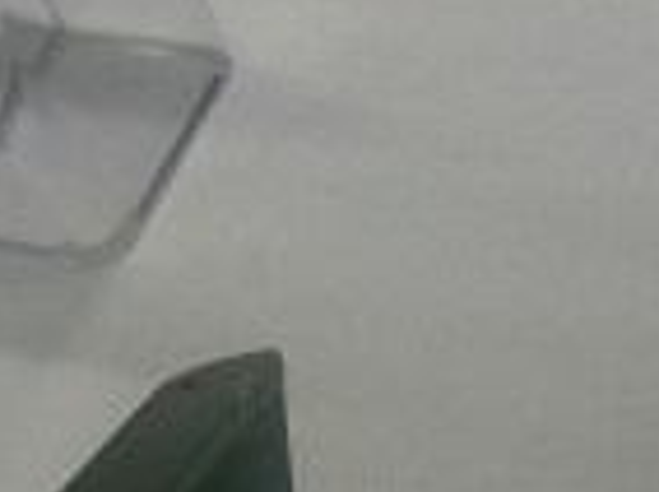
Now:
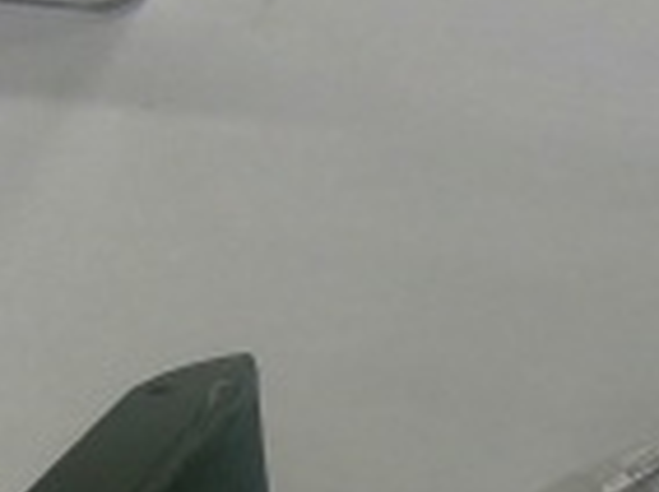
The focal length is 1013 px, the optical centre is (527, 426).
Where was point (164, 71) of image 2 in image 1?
[149, 331]
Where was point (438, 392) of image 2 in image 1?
out of view
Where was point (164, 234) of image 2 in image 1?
out of view
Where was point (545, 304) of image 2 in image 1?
out of view
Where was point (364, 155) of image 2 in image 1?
[351, 440]
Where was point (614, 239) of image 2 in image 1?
out of view
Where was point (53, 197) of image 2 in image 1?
[29, 472]
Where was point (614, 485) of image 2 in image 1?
out of view
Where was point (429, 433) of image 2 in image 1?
out of view
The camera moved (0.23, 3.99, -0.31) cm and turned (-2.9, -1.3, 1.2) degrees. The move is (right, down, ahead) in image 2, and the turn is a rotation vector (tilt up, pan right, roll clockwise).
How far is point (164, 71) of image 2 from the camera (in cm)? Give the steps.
Same point in image 1: (149, 331)
Lens distortion: small
Corrected for the turn = (149, 331) rotated by (2.9, 1.3, -1.2) degrees = (170, 288)
Shift in y = 288 - 71 = 217 px
Pixels from centre = 288 - 426 = -138 px
Depth = (focal length * move down - pixels from centre * move ahead) / shift = (1013 * 3.99 - (-138) * (-0.31)) / 217 = (4041.87 - 42.78) / 217 = 3999.09 / 217 = 18.4 cm
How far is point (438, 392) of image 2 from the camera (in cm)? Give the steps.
Same point in image 1: out of view, so can't triangulate
Depth by eye: about 14.7 cm
